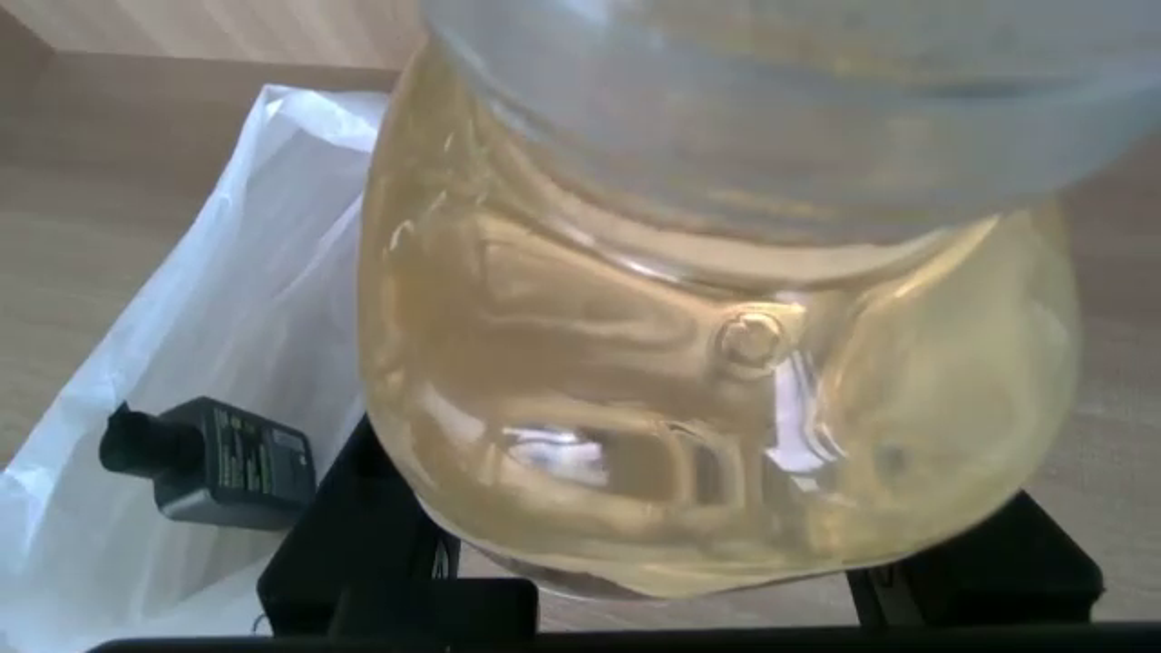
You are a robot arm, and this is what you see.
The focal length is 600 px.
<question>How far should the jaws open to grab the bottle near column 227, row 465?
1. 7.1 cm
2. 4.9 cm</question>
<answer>1</answer>
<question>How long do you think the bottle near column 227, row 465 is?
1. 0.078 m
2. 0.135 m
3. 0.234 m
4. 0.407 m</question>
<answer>2</answer>
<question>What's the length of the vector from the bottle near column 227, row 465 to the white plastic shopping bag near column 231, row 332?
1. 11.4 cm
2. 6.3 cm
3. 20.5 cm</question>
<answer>1</answer>
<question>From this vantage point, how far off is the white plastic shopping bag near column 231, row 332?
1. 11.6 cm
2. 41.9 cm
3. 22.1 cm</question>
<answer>2</answer>
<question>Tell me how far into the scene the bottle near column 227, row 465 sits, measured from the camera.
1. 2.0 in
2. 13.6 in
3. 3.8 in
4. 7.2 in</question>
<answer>2</answer>
